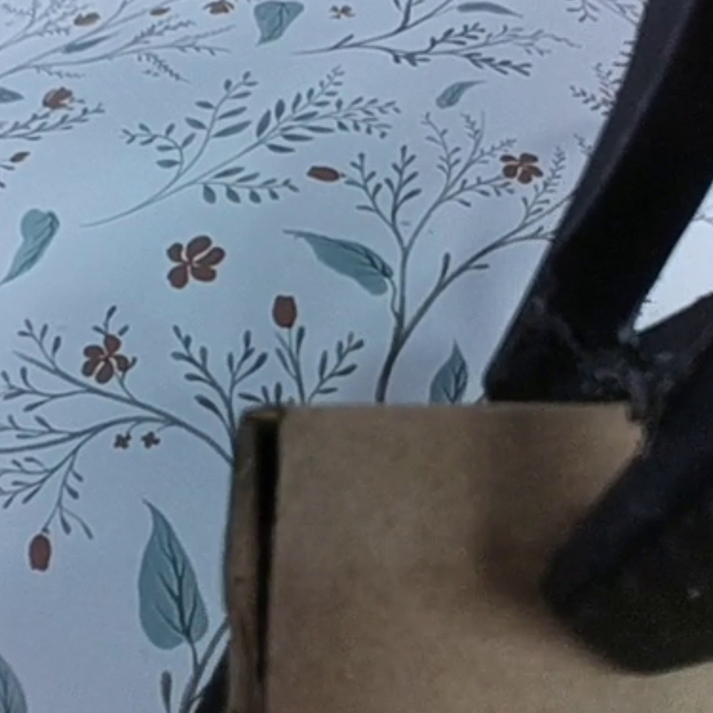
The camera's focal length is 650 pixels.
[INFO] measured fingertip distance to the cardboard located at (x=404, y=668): 2.5 inches
